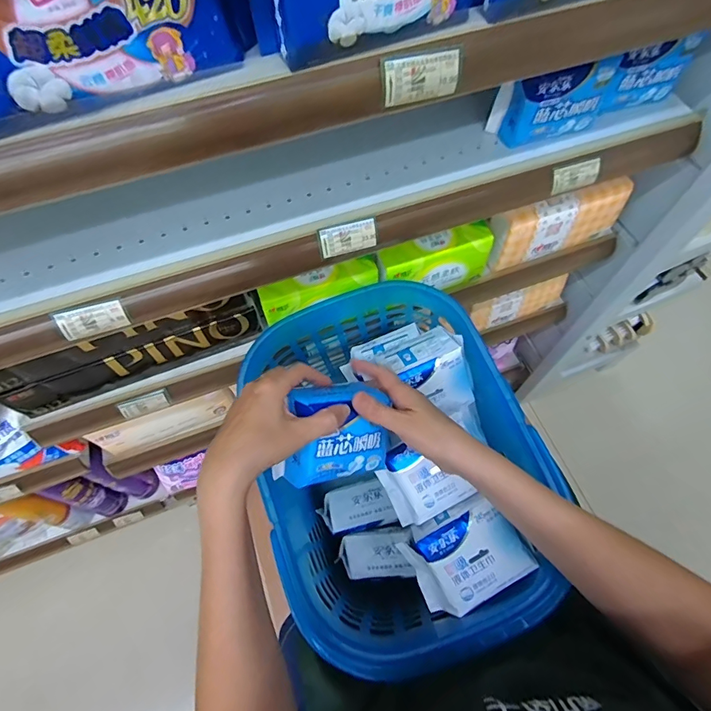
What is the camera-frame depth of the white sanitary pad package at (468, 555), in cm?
48.2
